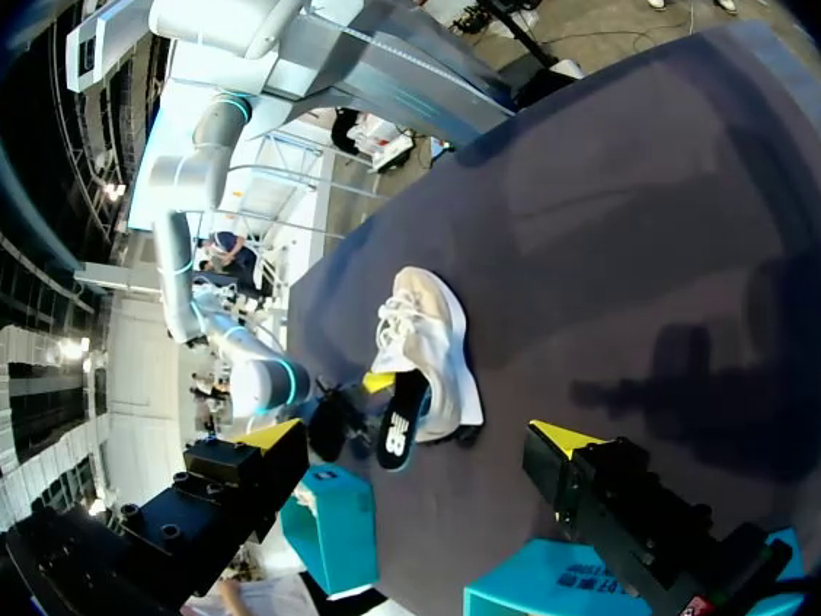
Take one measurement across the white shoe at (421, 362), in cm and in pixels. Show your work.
Actual span ~ 26.6 cm
Edge pixels: (405, 269), (436, 439)
Span in the image = sqrt((436 - 405)**2 + (439 - 269)**2) = 173 px
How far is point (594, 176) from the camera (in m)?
0.323
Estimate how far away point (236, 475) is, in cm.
6.0
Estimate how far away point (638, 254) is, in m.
0.277
